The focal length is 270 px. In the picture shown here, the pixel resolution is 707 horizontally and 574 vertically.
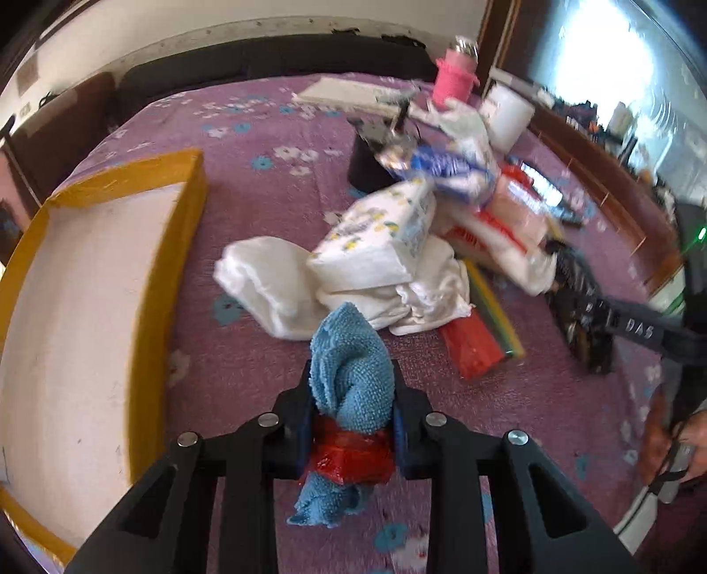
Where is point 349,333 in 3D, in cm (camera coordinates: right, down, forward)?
(-0.1, 1.3, 9.5)

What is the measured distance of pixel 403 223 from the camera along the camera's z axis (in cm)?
11.7

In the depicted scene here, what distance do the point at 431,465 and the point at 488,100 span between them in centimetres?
49.7

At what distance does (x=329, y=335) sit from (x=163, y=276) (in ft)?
0.358

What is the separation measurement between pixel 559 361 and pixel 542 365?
23mm

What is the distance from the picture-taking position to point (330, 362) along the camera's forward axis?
0.291 ft

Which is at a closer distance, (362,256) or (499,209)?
(362,256)

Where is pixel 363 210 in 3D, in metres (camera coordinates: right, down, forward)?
(0.006, -0.046, 0.141)

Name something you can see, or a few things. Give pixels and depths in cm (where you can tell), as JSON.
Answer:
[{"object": "bench", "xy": [280, 59]}, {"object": "yellow-rimmed cardboard box", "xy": [111, 274]}, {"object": "pink knit-sleeved bottle", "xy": [455, 77], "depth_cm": 38.9}]

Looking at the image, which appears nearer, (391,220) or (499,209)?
(391,220)

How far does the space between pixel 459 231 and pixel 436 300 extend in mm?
82

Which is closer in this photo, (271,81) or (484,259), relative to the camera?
(484,259)

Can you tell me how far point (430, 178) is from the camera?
150 mm

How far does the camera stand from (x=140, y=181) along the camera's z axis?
19.1 cm

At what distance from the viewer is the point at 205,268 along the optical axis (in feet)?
0.556

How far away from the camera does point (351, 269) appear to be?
0.397 feet

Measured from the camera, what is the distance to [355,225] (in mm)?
130

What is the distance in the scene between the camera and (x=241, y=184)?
0.736 feet
